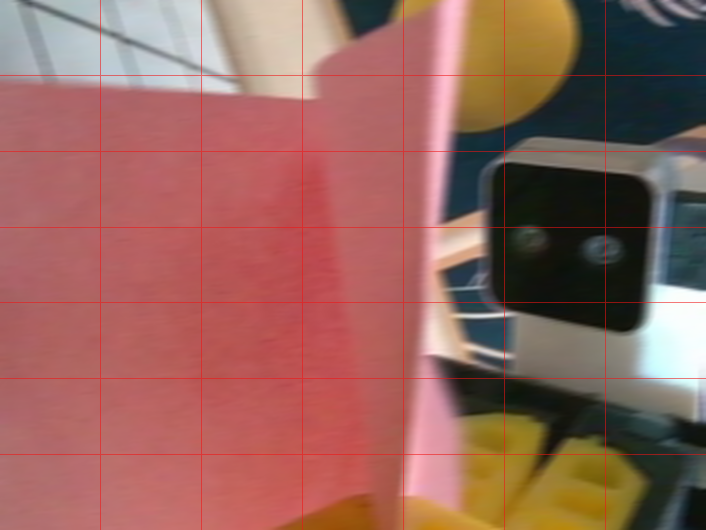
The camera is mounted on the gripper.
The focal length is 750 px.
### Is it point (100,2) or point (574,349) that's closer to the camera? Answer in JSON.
{"answer": "point (574,349)"}

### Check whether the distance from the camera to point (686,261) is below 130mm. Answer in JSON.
{"answer": false}

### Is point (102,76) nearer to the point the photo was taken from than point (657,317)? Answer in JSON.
{"answer": false}

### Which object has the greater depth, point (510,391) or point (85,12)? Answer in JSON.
{"answer": "point (85,12)"}

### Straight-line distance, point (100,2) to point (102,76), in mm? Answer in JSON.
{"answer_mm": 69}

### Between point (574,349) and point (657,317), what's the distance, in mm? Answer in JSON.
{"answer_mm": 24}

